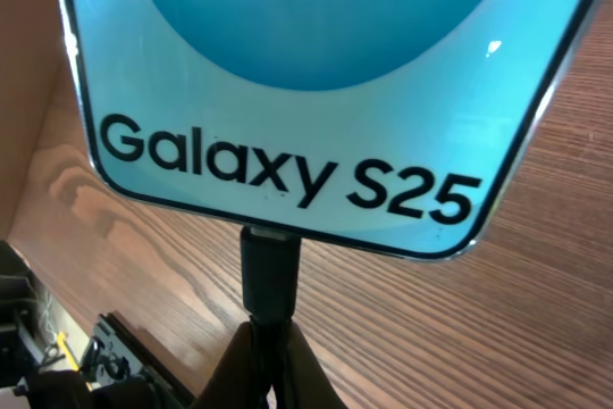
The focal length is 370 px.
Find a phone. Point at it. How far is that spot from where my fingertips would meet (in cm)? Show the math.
Where the fingertips would meet: at (269, 338), depth ~ 9.5 cm
Phone: at (325, 119), depth ~ 5.5 cm
Forward = object depth - fingertip depth = 5.5 - 9.5 = -4.0 cm
Right of the fingertips ~ 0.8 cm
Down from the fingertips ~ -4.7 cm
Distance = sqrt(forward**2 + right**2 + down**2) = sqrt((-4.0)**2 + 0.8**2 + (-4.7)**2) = 6.2 cm
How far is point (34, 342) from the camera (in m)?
2.308
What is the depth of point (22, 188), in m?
0.733
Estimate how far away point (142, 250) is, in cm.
50.0
